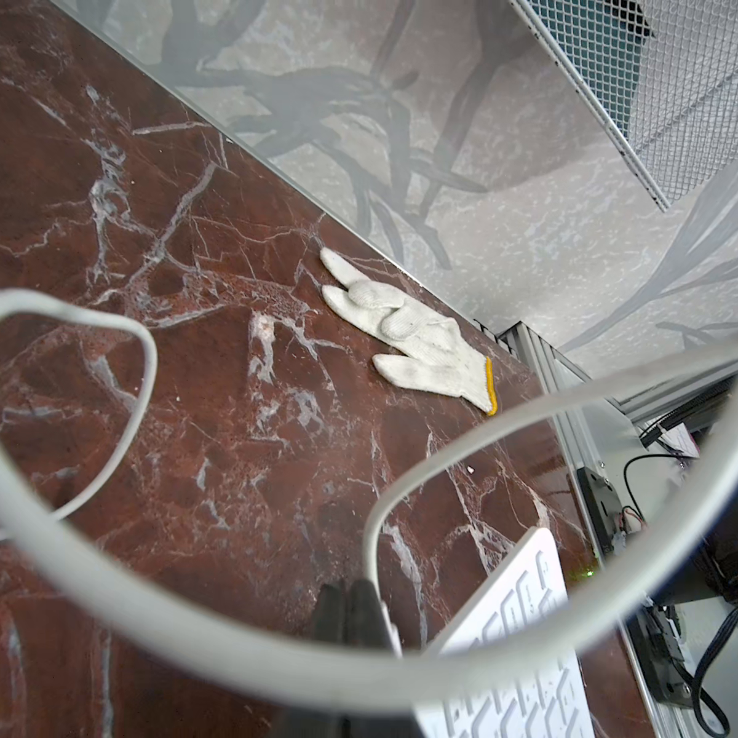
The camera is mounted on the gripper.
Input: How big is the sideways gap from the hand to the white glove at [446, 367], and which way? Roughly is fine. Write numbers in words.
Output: right by nine centimetres
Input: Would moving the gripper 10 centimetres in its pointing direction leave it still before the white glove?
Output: yes
